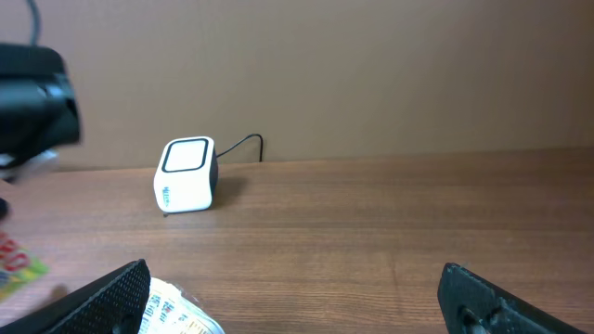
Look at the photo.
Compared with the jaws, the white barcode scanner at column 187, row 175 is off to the left.
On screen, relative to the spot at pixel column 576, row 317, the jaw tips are higher.
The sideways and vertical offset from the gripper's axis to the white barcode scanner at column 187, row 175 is 17.1 centimeters to the left and 13.9 centimeters down.
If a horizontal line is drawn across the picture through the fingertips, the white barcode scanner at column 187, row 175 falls above it.
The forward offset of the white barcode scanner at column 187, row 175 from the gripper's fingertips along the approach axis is 35.1 centimeters.
